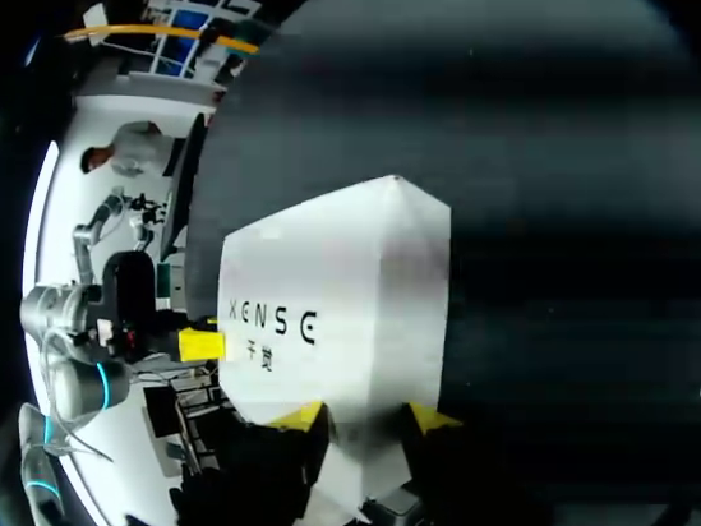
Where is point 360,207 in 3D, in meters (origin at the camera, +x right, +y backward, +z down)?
(0.004, -0.102, -0.021)

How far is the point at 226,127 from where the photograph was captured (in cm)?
48.3

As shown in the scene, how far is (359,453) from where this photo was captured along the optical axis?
3.30 inches

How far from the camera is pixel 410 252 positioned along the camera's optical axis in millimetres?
98

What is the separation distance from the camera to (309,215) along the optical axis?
12.7 cm

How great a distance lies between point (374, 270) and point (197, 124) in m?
1.54

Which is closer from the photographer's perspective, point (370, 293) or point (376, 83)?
point (370, 293)

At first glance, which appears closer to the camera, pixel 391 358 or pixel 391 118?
pixel 391 358

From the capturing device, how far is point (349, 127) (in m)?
0.18

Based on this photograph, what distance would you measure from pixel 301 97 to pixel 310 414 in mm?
288

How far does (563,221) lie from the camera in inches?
3.29

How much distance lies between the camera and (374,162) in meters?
0.16

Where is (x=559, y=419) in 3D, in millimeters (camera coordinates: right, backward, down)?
(89, -72, 62)

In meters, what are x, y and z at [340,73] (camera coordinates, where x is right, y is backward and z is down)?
(-0.011, -0.203, -0.178)

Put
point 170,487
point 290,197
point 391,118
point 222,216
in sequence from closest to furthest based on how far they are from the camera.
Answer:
1. point 391,118
2. point 290,197
3. point 222,216
4. point 170,487

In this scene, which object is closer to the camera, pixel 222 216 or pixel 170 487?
pixel 222 216

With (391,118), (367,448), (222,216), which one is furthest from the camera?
(222,216)

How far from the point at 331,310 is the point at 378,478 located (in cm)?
7.5

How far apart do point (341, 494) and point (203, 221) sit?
0.56 m

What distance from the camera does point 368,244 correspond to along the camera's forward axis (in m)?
0.10

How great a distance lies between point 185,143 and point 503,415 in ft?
5.62

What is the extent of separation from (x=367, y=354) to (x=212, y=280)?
0.40m

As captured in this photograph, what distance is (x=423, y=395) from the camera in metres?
0.10
